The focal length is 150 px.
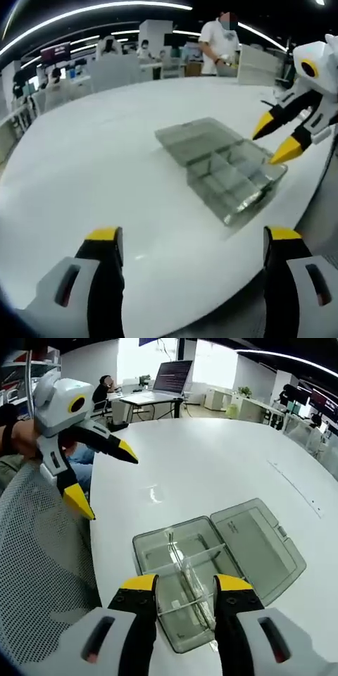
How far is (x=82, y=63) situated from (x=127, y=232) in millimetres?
4324

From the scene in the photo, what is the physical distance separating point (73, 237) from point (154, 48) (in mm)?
4506

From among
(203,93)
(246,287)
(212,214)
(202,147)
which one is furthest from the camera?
(203,93)

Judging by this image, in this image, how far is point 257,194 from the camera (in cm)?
18.2

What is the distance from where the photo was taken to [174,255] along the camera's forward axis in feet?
0.590

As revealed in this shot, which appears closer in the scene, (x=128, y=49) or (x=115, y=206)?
(x=115, y=206)

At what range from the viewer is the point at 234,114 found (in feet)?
1.659

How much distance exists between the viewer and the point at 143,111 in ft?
1.745

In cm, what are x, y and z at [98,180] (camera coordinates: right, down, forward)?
(-14.7, 2.4, 28.7)

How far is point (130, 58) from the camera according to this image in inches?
38.76

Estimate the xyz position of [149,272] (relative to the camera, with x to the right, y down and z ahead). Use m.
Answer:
(-0.031, 0.136, 0.163)

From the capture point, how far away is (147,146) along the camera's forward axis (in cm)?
36.3

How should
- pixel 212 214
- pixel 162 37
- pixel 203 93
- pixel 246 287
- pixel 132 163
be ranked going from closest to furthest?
pixel 246 287, pixel 212 214, pixel 132 163, pixel 203 93, pixel 162 37

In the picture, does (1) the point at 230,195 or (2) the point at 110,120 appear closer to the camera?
(1) the point at 230,195

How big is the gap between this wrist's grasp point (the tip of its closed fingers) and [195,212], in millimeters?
108

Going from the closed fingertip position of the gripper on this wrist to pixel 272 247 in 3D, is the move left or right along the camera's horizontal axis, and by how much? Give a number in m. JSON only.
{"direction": "right", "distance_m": 0.045}

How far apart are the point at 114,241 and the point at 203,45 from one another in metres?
1.734

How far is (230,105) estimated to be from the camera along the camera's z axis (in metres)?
0.582

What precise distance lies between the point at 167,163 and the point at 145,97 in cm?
50.8

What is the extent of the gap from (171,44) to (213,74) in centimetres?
264.4

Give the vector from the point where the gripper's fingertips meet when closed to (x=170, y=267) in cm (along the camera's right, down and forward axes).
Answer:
(-1.9, 8.3, 4.3)

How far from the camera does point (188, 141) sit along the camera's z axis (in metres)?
0.307

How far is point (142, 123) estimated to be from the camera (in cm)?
45.8

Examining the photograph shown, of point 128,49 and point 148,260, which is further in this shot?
point 128,49

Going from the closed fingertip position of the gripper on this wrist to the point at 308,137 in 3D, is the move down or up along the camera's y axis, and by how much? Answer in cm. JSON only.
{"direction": "up", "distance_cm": 8.4}

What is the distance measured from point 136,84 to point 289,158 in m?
1.093

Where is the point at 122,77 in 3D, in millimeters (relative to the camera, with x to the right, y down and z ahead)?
(-414, -747, 1043)
